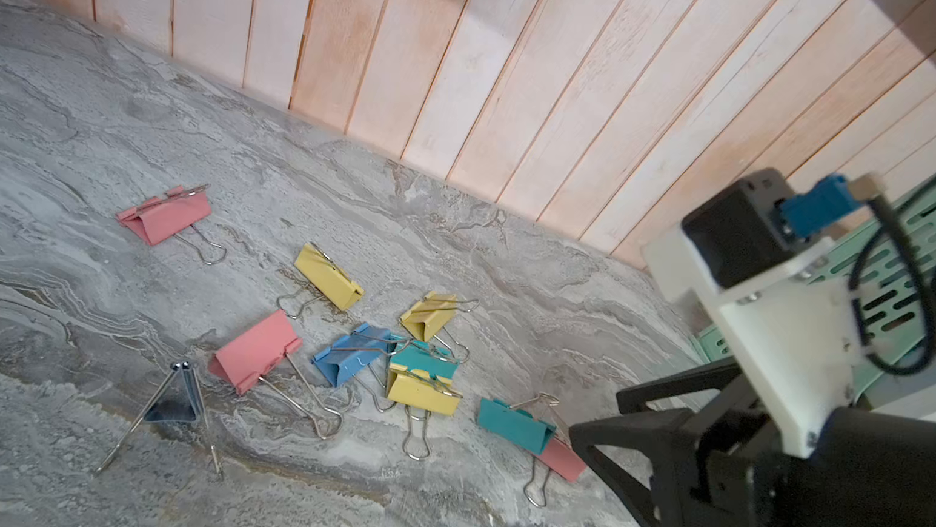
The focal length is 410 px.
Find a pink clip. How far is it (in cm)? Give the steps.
Position in the image: (258, 349)
Edge pixels: (222, 378), (292, 328)
Apparent span = sqrt((292 - 222)**2 + (378 - 328)**2) = 86 px
Actual span ~ 5.0 cm
Depth = focal length * actual span / apparent span = 410 * 5.0 / 86 = 23.8 cm
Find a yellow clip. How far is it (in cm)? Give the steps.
Position in the image: (319, 268)
Edge pixels: (300, 252), (354, 302)
Apparent span = sqrt((354 - 300)**2 + (302 - 252)**2) = 74 px
Actual span ~ 5.4 cm
Depth = focal length * actual span / apparent span = 410 * 5.4 / 74 = 29.9 cm
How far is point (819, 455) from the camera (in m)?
0.140
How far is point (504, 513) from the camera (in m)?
0.266
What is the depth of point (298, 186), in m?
0.357
